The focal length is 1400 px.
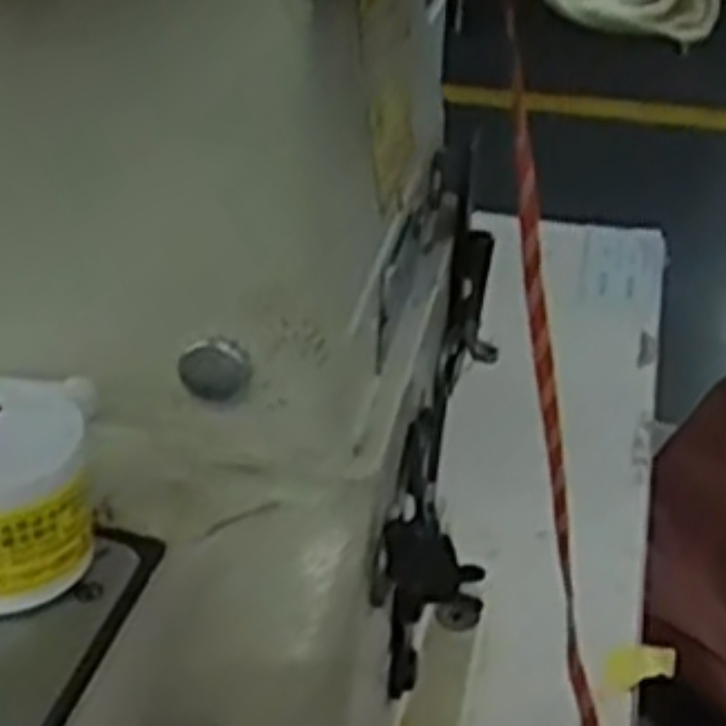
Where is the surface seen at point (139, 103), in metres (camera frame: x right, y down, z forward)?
(-0.044, -0.051, 0.283)

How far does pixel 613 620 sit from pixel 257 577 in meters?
0.232

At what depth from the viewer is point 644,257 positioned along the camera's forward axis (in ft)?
2.350

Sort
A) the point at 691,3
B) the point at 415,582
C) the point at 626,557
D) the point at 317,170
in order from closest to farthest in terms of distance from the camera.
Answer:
the point at 691,3
the point at 317,170
the point at 415,582
the point at 626,557

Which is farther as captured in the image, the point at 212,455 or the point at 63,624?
the point at 212,455

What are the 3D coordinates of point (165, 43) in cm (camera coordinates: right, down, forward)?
(-3.7, -6.1, 27.5)

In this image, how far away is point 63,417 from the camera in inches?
10.66

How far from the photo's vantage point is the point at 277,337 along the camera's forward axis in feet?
0.961

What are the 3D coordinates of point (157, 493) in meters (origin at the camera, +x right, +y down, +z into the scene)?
(-0.043, 0.028, 0.299)

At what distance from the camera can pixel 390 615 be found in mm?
391

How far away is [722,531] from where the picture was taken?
713 millimetres

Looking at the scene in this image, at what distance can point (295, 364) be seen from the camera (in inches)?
11.60

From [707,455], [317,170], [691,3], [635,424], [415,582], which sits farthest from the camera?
[707,455]

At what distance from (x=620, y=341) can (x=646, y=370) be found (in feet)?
0.083

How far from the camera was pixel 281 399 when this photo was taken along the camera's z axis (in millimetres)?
301

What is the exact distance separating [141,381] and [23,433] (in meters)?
0.041

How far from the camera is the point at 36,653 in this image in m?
0.260

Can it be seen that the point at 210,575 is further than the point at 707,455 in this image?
No

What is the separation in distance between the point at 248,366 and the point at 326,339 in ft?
0.063

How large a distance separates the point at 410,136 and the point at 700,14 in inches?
4.50

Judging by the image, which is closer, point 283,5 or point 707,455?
point 283,5

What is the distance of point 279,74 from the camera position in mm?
264
